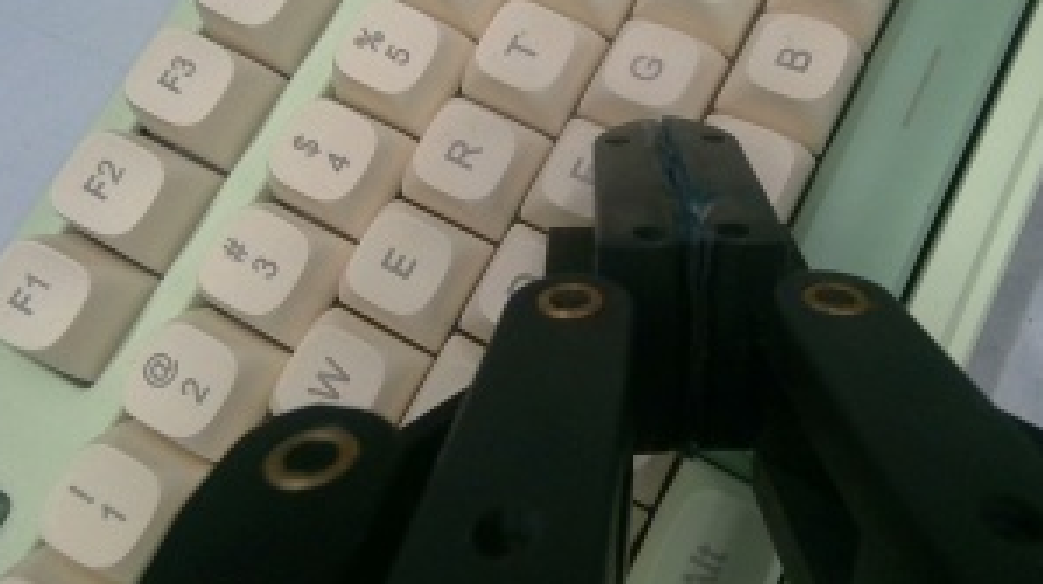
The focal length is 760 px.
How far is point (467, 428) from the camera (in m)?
0.061
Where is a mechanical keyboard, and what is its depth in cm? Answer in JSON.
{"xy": [456, 78], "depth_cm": 11.9}
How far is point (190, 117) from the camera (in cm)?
11.5
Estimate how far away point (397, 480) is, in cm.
6.0
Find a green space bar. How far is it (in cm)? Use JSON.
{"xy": [943, 43], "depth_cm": 10.9}
